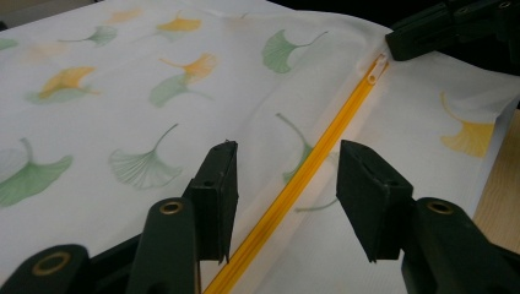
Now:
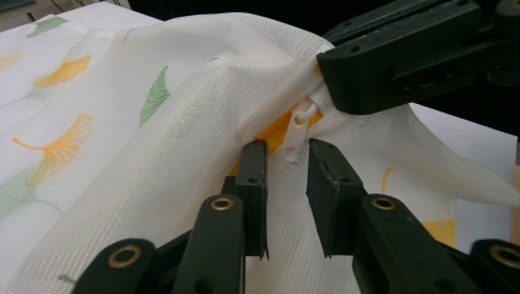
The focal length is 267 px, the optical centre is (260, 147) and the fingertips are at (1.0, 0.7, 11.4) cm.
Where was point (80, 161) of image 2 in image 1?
[215, 77]
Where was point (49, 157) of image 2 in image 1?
[189, 72]
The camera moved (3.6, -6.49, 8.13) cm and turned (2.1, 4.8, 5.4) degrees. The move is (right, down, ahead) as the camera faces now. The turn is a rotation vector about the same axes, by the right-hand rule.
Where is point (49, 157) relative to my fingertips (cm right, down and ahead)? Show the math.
Same point in image 1: (189, 72)
Lens distortion: small
Corrected for the turn = (189, 72) rotated by (-2.1, -4.8, -5.4) degrees = (159, 89)
Disparity in x = 159 - 49 = 110 px
Pixels from centre = 159 - 260 = -101 px
Depth = (focal length · move right - pixels from centre · move ahead) / disparity = (267 · 3.6 - (-101) · 8.13) / 110 = (961.2 - (-821.13)) / 110 = 1782.33 / 110 = 16.2 cm
Right of the camera = (x - centre x) · depth / focal length = (49 - 260) · 16.2 / 267 = -12.8 cm
Down from the camera = (y - centre y) · depth / focal length = (157 - 147) · 16.2 / 267 = 0.6 cm
From the fingertips = (right, down, depth) - fingertips = (-12.8, 0.6, 16.2) - (1.0, 0.7, 11.4) = (-13.8, -0.1, 4.8) cm
Between the fingers? no
